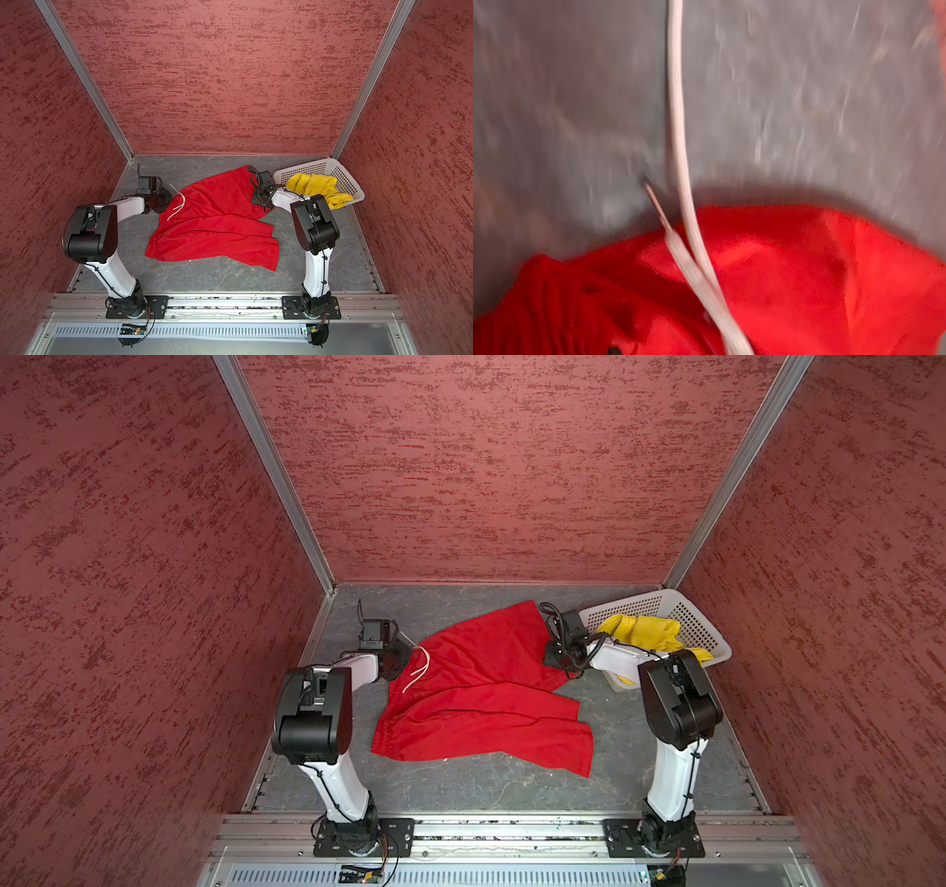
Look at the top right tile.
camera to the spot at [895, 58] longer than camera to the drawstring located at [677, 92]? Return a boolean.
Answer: true
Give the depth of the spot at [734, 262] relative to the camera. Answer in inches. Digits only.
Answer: 6.7
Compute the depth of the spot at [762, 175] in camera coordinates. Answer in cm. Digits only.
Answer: 18.9
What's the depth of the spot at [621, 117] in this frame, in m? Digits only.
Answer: 0.119
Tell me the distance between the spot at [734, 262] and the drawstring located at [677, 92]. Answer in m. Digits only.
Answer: 0.075
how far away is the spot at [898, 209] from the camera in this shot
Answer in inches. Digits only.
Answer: 13.3
